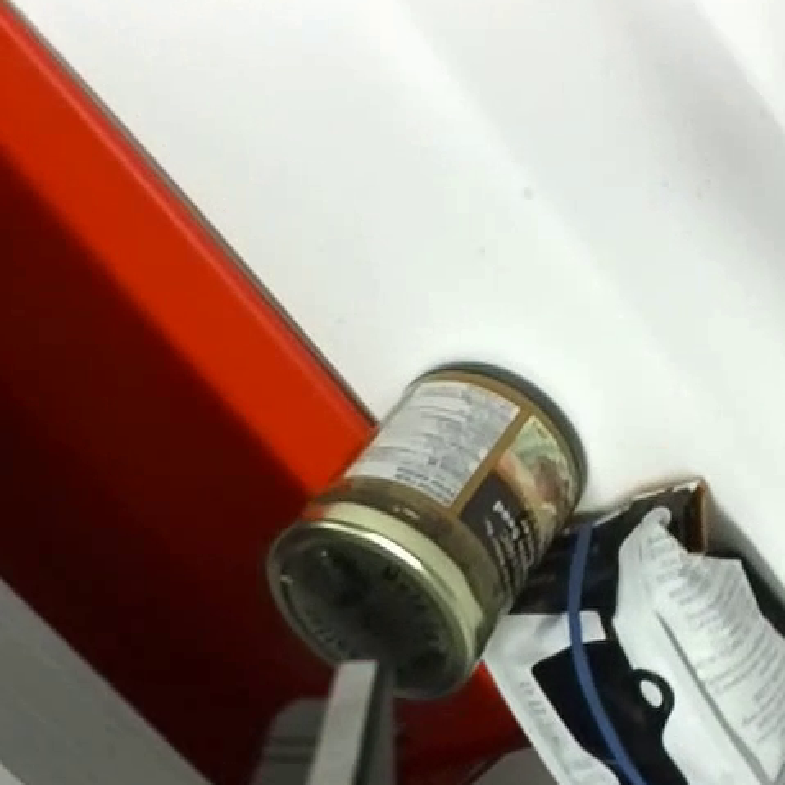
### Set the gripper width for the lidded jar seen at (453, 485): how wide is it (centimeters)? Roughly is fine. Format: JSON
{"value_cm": 6}

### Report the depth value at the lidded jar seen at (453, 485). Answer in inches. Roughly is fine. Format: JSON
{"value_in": 14}

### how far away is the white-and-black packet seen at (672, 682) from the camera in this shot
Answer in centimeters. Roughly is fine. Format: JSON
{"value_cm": 38}

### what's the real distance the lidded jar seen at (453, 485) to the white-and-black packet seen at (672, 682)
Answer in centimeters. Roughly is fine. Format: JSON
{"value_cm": 9}

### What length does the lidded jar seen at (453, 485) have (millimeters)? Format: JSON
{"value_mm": 111}

